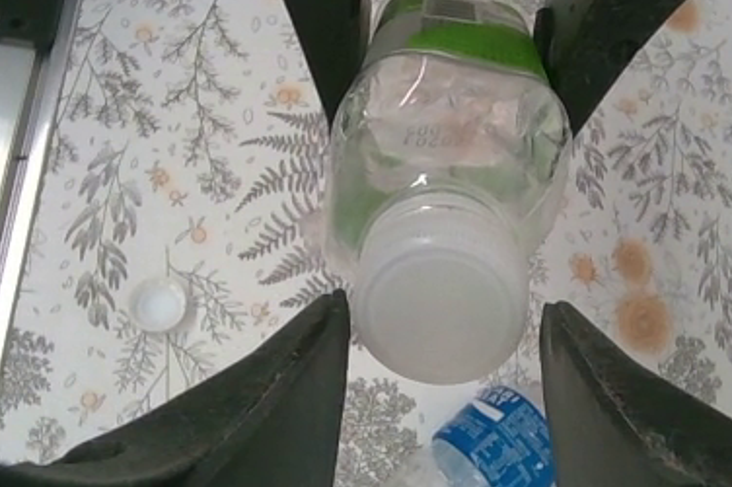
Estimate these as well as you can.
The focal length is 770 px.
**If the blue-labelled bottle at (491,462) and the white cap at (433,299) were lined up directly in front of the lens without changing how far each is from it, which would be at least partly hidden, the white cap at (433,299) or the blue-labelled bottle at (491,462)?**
The blue-labelled bottle

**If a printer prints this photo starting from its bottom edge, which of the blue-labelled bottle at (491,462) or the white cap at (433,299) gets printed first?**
The blue-labelled bottle

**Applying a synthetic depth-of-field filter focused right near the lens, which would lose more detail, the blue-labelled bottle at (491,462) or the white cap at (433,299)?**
The blue-labelled bottle

